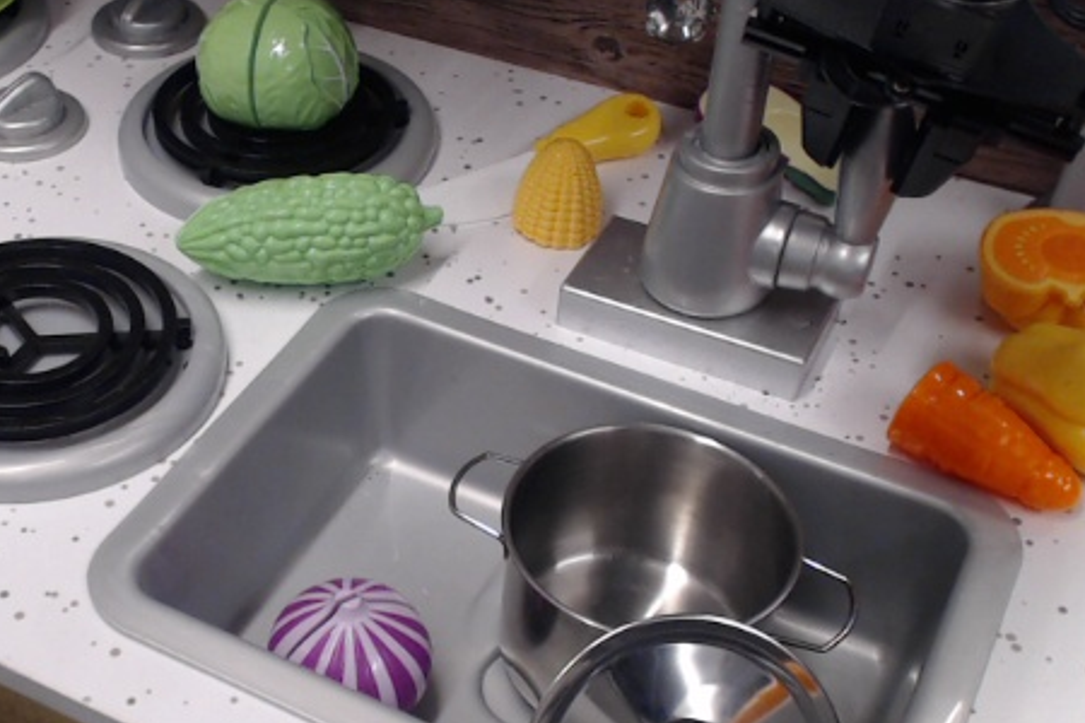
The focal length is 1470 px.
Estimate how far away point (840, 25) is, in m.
0.416
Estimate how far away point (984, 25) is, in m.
0.384
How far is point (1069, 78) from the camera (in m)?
0.406
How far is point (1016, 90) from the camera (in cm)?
40.6
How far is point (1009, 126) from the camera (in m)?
0.428
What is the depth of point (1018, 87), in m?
0.406
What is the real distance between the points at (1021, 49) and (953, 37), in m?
0.030
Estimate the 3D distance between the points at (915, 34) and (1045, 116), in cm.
5.4
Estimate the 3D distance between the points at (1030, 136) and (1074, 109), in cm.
2.2
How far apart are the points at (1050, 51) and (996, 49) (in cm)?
1.4
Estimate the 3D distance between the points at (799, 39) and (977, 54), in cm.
5.5
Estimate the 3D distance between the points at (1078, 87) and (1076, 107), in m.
0.005
